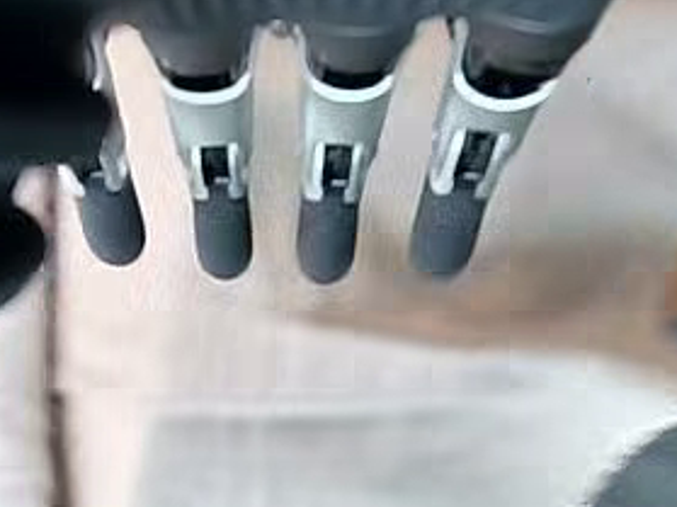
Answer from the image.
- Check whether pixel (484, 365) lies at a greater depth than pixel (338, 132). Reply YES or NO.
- YES
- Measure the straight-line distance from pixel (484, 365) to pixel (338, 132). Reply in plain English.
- Straight-line distance, pixel (484, 365) to pixel (338, 132): 0.280 m.
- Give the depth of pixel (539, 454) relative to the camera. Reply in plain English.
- In this image, the depth of pixel (539, 454) is roughly 0.445 m.
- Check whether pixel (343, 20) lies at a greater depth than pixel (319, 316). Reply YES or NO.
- NO
